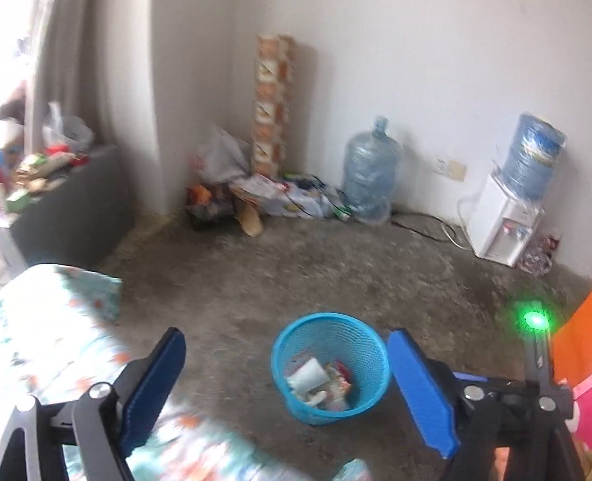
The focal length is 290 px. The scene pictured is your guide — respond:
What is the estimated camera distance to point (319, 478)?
523 mm

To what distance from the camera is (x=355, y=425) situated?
0.64m

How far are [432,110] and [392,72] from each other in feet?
0.87

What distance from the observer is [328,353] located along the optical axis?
700 mm

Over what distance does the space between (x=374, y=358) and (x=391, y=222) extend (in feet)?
3.09

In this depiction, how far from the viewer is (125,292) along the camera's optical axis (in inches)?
35.26

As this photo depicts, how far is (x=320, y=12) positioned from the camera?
1.07 m

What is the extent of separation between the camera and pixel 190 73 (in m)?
1.06

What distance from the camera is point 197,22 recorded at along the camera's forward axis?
0.95 meters

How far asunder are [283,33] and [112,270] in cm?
133.7

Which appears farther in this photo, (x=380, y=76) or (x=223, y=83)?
(x=223, y=83)

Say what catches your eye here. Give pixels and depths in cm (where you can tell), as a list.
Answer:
- white paper cup (307, 373): 62.5 cm
- round blue plastic mesh wastebasket (370, 351)
- grey concrete floor (377, 271): 112.3 cm

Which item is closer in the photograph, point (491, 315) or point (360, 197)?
point (491, 315)

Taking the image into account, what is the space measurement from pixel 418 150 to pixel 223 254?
1080 mm

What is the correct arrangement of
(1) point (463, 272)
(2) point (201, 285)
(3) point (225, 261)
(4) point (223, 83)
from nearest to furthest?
(2) point (201, 285) → (3) point (225, 261) → (1) point (463, 272) → (4) point (223, 83)

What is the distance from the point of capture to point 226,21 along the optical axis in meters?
1.13

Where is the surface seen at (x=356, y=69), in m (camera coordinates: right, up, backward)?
(0.299, 0.831, -1.206)

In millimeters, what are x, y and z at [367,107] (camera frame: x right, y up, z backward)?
(358, 664, -1304)
